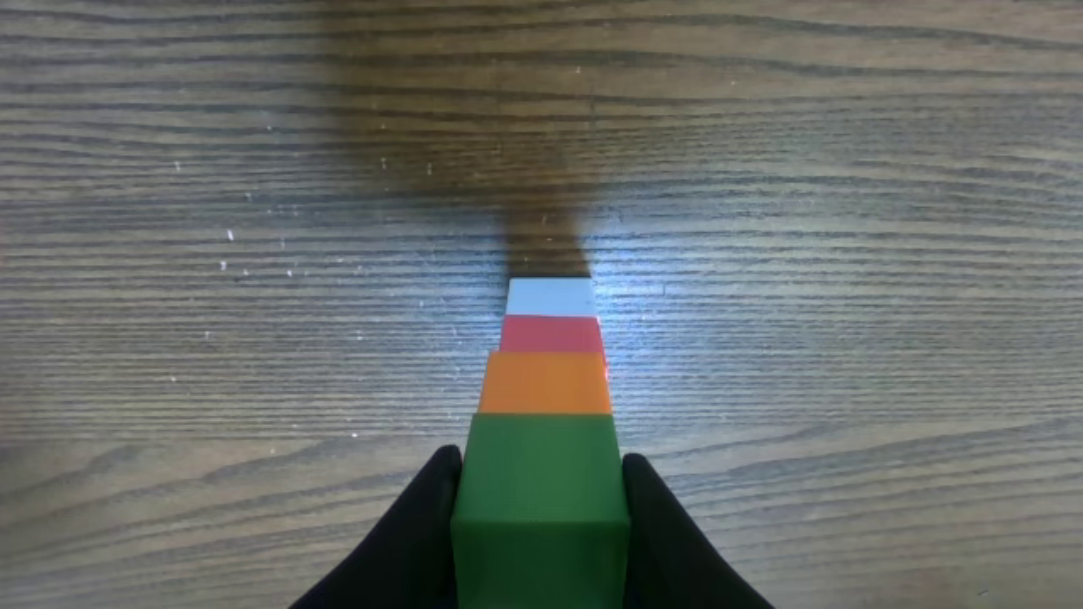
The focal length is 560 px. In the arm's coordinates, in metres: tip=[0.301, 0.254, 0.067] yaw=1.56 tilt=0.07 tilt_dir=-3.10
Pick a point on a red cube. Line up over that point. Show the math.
Red cube: at (550, 332)
Spot straight below the gripper: (545, 296)
Offset right in the picture ≈ 0.001 m
Offset up in the picture ≈ 0.010 m (as if seen from straight overhead; perspective puts the point's pixel below the landing spot)
Picture right, in the arm's axes = (cos(yaw), sin(yaw)) = (cos(1.56), sin(1.56)) = (0.011, 1.000)
Picture up, in the arm's axes = (-sin(yaw), cos(yaw)) = (-1.000, 0.011)
Move = offset right × picture right + offset up × picture up = 0.001 × (0.011, 1.000) + 0.010 × (-1.000, 0.011) = (-0.010, 0.001) m
Goal = tip + move = (0.301, 0.254) + (-0.010, 0.001) = (0.291, 0.255) m
Distance to move = √((-0.010)² + 0.001²) = 0.010 m
Lined up already (within 0.02 m)? 0.010 < 0.02, so yes
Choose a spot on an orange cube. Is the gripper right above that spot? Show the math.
Orange cube: at (545, 381)
Spot straight below the gripper: (545, 296)
Offset right in the picture ≈ 0.000 m
Offset up in the picture ≈ 0.012 m (as if seen from straight overhead; perspective puts the point's pixel below the landing spot)
Picture right, in the arm's axes = (cos(yaw), sin(yaw)) = (cos(1.56), sin(1.56)) = (0.011, 1.000)
Picture up, in the arm's axes = (-sin(yaw), cos(yaw)) = (-1.000, 0.011)
Move = offset right × picture right + offset up × picture up = 0.000 × (0.011, 1.000) + 0.012 × (-1.000, 0.011) = (-0.012, 0.000) m
Goal = tip + move = (0.301, 0.254) + (-0.012, 0.000) = (0.289, 0.254) m
Distance to move = √((-0.012)² + 0.000²) = 0.012 m
Lined up (within 0.02 m)? 0.012 < 0.02, so yes
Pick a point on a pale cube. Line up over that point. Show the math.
Pale cube: at (554, 296)
Spot straight below the gripper: (545, 296)
Offset right in the picture ≈ 0.002 m
Offset up in the picture ≈ 0.007 m
Picture right, in the arm's axes = (cos(yaw), sin(yaw)) = (cos(1.56), sin(1.56)) = (0.011, 1.000)
Picture up, in the arm's axes = (-sin(yaw), cos(yaw)) = (-1.000, 0.011)
Move = offset right × picture right + offset up × picture up = 0.002 × (0.011, 1.000) + 0.007 × (-1.000, 0.011) = (-0.007, 0.002) m
Goal = tip + move = (0.301, 0.254) + (-0.007, 0.002) = (0.294, 0.256) m
Distance to move = √((-0.007)² + 0.002²) = 0.007 m
Lined up already (within 0.02 m)? 0.007 < 0.02, so yes
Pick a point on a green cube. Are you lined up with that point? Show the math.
Green cube: at (540, 466)
Spot straight below the gripper: (545, 296)
Offset right in the picture ≈ 0.000 m
Offset up in the picture ≈ 0.012 m (as if seen from straight overhead; perspective puts the point's pixel below the landing spot)
Picture right, in the arm's axes = (cos(yaw), sin(yaw)) = (cos(1.56), sin(1.56)) = (0.011, 1.000)
Picture up, in the arm's axes = (-sin(yaw), cos(yaw)) = (-1.000, 0.011)
Move = offset right × picture right + offset up × picture up = 0.000 × (0.011, 1.000) + 0.012 × (-1.000, 0.011) = (-0.012, 0.000) m
Goal = tip + move = (0.301, 0.254) + (-0.012, 0.000) = (0.289, 0.254) m
Distance to move = √((-0.012)² + 0.000²) = 0.012 m
Lined up (within 0.02 m)? 0.012 < 0.02, so yes
